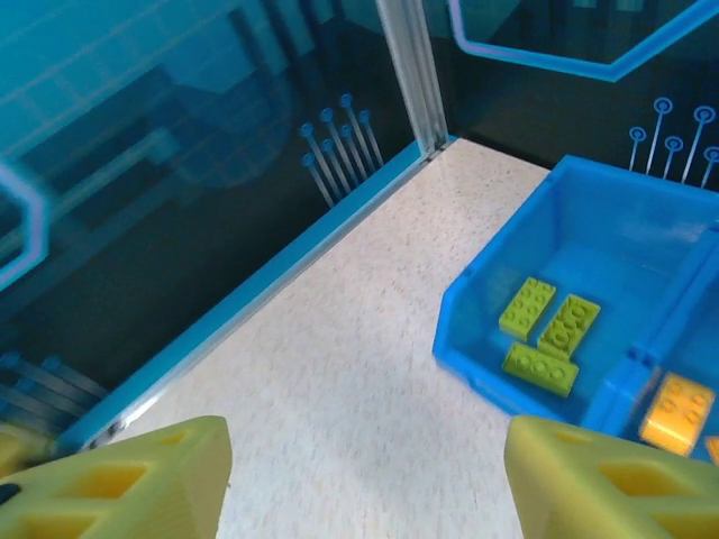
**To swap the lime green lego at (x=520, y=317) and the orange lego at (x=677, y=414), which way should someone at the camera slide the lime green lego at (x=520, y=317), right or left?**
right

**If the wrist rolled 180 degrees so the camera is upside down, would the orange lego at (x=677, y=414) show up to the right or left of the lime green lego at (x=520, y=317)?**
left

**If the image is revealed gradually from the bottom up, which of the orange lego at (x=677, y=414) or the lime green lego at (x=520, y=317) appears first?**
the orange lego

